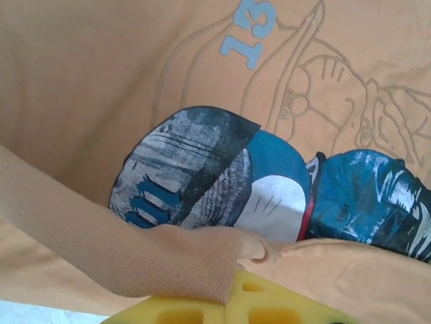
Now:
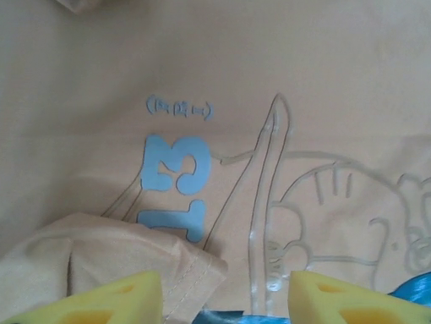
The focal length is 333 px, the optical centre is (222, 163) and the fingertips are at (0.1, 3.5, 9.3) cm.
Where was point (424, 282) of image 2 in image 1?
[361, 154]
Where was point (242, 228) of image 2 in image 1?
[277, 73]
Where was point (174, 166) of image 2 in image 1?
[254, 16]
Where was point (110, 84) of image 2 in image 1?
out of view
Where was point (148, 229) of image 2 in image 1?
[228, 49]
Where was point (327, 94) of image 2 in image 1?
[346, 13]
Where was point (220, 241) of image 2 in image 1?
[263, 75]
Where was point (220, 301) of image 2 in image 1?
[252, 111]
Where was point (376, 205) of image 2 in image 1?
[352, 90]
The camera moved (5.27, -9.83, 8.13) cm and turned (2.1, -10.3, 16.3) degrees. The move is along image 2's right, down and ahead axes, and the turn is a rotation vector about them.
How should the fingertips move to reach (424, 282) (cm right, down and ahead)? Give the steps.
In image 1: (361, 154)
Lens distortion: small
Without the rotation = (361, 154) rotated by (-2.1, 10.3, -16.3) degrees = (429, 114)
Parallax in y = 114 - 282 = -168 px
Pixels from centre = 114 - 163 = -49 px
Depth = (focal length * move down - pixels from centre * move ahead) / parallax = (333 * (-9.83) - (-49) * 8.13) / (-168) = (-3273.39 - (-398.37)) / (-168) = -2875.02 / (-168) = 17.1 cm
Right of the camera ≈ 10.5 cm
Down from the camera ≈ 6.2 cm
From the fingertips = (right, down, depth) - fingertips = (10.5, 6.2, 17.1) - (0.1, 3.5, 9.3) = (10.4, 2.7, 7.8) cm
Would closing now pinch that exact spot? no
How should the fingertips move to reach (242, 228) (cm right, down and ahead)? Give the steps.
In image 1: (277, 73)
Lens distortion: small
Without the rotation = (277, 73) rotated by (-2.1, 10.3, -16.3) degrees = (312, 62)
Parallax in y = 62 - 228 = -166 px
Pixels from centre = 62 - 163 = -101 px
Depth = (focal length * move down - pixels from centre * move ahead) / parallax = (333 * (-9.83) - (-101) * 8.13) / (-166) = (-3273.39 - (-821.13)) / (-166) = -2452.26 / (-166) = 14.8 cm
Right of the camera = (x - centre x) * depth / focal length = (242 - 222) * 14.8 / 333 = 0.9 cm
Down from the camera = (y - centre y) * depth / focal length = (228 - 163) * 14.8 / 333 = 2.9 cm
From the fingertips = (right, down, depth) - fingertips = (0.9, 2.9, 14.8) - (0.1, 3.5, 9.3) = (0.8, -0.6, 5.5) cm
Would closing now pinch that exact spot? no
